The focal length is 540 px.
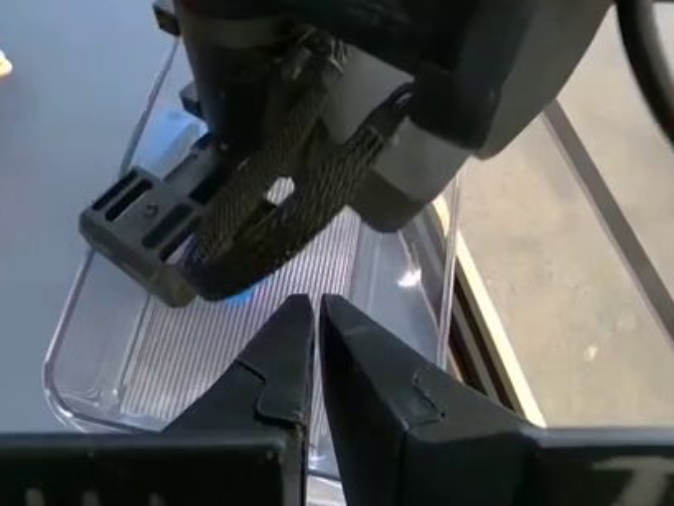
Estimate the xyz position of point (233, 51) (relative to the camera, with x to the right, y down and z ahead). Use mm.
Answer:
(-30, -58, 150)

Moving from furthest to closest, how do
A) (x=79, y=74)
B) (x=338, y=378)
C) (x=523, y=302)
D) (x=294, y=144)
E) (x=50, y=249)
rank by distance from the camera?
(x=523, y=302) → (x=79, y=74) → (x=50, y=249) → (x=294, y=144) → (x=338, y=378)

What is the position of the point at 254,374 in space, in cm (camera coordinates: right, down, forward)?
(-1.1, 1.6, 7.1)

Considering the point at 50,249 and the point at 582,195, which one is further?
the point at 582,195

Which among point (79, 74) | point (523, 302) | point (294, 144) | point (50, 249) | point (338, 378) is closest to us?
point (338, 378)

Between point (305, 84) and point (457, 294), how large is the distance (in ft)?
0.701

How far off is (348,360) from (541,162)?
151.2 cm

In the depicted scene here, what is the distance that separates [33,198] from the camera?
29.5cm

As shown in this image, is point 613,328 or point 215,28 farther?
point 613,328

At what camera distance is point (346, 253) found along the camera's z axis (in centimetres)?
33.1

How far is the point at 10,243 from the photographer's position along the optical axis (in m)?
0.281

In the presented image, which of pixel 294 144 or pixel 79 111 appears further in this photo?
pixel 79 111

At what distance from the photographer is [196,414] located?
0.200 ft

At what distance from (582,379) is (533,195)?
46.0 cm

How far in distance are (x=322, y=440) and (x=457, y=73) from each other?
0.228 m

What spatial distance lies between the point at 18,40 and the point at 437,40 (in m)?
0.353

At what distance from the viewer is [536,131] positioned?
4.970ft

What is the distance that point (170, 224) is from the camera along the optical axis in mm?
176

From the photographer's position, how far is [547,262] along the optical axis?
1352mm

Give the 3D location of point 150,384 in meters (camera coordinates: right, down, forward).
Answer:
(-0.097, 0.069, 0.272)

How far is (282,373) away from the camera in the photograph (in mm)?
72

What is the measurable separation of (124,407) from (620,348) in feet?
4.283

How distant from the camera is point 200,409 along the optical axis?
0.062 m
